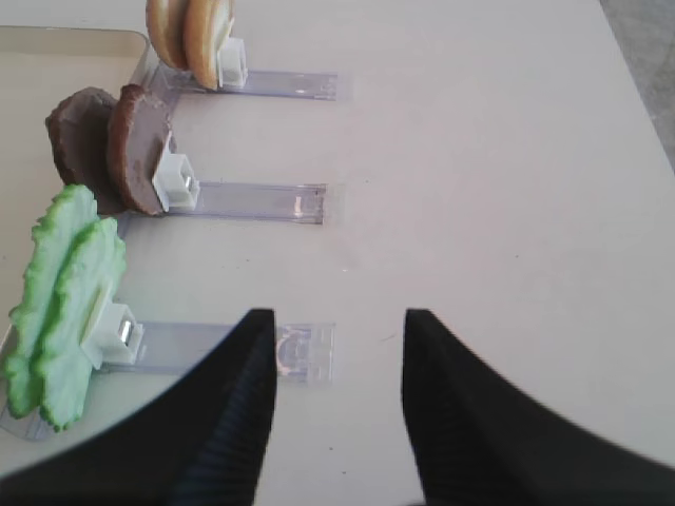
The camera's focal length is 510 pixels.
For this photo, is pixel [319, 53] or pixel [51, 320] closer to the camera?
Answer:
pixel [51, 320]
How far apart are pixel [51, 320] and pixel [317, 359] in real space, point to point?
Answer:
6.2 in
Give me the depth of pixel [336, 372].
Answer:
13.0 in
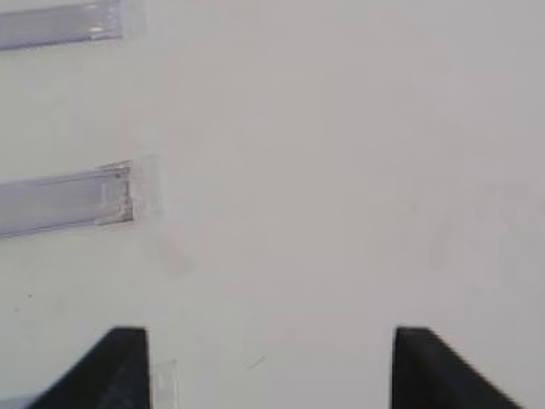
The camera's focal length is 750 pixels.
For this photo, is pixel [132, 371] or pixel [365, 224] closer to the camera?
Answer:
pixel [132, 371]
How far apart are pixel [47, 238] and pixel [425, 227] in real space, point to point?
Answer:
7.7 in
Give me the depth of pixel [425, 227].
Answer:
15.4 in
